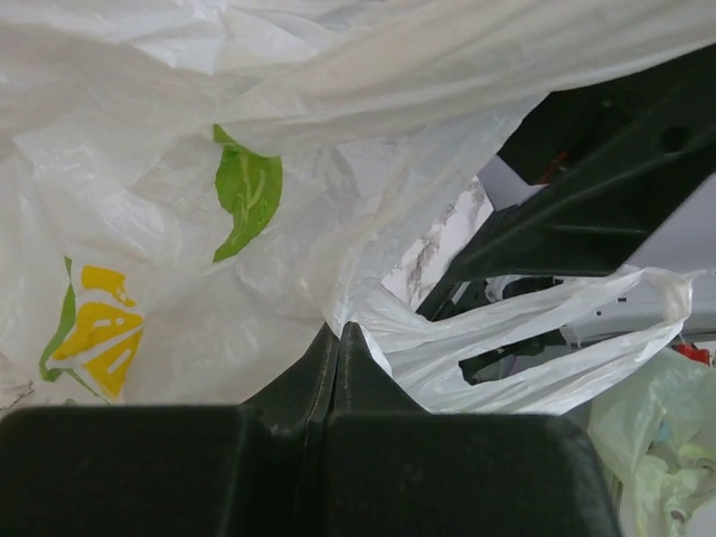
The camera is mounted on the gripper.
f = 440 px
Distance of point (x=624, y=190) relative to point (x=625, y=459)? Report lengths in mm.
761 mm
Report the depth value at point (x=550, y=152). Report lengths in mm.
200 mm
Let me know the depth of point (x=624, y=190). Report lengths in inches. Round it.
6 in
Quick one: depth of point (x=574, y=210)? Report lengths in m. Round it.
0.15 m
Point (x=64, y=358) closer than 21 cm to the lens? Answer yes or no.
No
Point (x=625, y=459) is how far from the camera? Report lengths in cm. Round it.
74 cm
